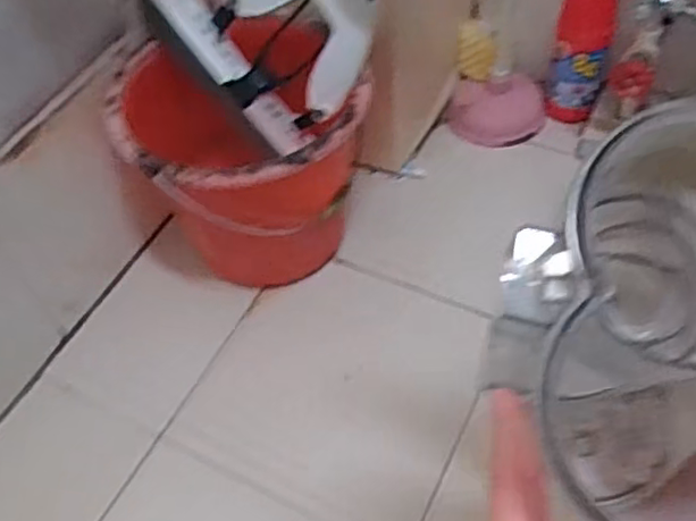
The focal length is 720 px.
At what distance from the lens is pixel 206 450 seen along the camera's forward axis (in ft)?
2.544

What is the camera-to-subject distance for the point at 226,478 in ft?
2.496

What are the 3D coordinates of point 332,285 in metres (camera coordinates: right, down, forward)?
(-0.020, 0.031, 0.894)

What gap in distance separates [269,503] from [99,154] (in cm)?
42.4

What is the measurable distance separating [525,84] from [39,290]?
701 mm

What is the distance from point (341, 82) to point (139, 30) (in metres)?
0.242

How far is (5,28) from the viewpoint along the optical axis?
66.0 cm

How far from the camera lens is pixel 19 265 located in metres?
0.785

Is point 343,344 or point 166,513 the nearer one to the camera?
point 166,513

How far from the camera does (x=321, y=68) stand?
725 millimetres

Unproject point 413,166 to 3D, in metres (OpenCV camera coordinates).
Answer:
(0.093, -0.133, 1.009)

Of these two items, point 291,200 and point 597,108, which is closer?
point 291,200

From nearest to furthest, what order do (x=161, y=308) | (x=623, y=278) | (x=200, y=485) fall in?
1. (x=623, y=278)
2. (x=200, y=485)
3. (x=161, y=308)

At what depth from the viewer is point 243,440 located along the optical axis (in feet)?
2.556

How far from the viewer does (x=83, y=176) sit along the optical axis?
800mm

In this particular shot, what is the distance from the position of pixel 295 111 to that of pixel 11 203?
1.030 ft

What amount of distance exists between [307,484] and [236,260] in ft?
0.941

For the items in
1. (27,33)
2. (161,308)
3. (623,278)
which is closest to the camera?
(623,278)

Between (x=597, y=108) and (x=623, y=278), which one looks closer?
(x=623, y=278)

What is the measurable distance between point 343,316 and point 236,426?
182mm

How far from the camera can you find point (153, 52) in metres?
0.817

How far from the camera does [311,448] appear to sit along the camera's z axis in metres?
0.776

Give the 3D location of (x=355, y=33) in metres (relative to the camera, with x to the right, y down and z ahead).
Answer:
(0.008, -0.226, 0.713)
